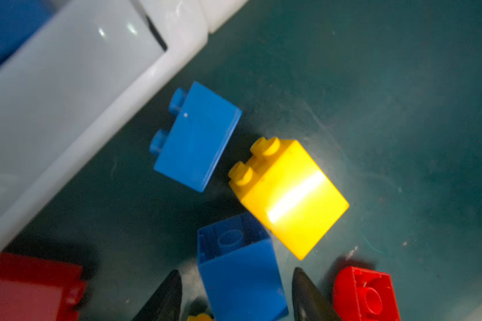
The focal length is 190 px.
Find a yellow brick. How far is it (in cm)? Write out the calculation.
Pixel: (280, 185)
Endpoints: (252, 155), (328, 229)
Size in pixels = √((328 − 252)² + (229 − 155)²) = 106 px
Physical size ≈ 4.6 cm
Depth = focal length × physical size ÷ size in pixels = 190 × 4.6 ÷ 106 = 8.2 cm
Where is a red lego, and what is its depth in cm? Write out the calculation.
Pixel: (364, 301)
Endpoints: (333, 293), (394, 293)
Size in pixels = 394 − 333 = 61 px
Physical size ≈ 3.8 cm
Depth = focal length × physical size ÷ size in pixels = 190 × 3.8 ÷ 61 = 11.8 cm
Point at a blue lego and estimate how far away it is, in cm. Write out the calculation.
Pixel: (261, 296)
Endpoints: (202, 280), (276, 262)
Size in pixels = √((276 − 202)² + (280 − 262)²) = 76 px
Physical size ≈ 3.1 cm
Depth = focal length × physical size ÷ size in pixels = 190 × 3.1 ÷ 76 = 7.8 cm
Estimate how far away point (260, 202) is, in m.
0.080
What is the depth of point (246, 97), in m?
0.101
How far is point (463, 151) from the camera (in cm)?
13.3
